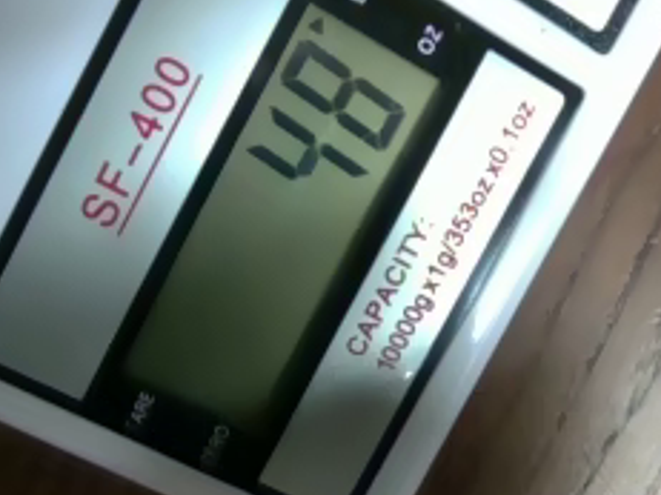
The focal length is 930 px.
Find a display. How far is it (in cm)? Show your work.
Location: (344, 98)
Edge pixels: (190, 404), (373, 41)
Size in the image = √((373 - 190)² + (404 - 41)²) = 407 px
True size ≈ 5.3 cm
Distance = focal length × true size / size in the image = 930 × 5.3 / 407 = 12.1 cm
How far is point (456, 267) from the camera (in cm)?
12.7
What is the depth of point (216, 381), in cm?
12.4
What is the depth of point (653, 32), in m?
0.13
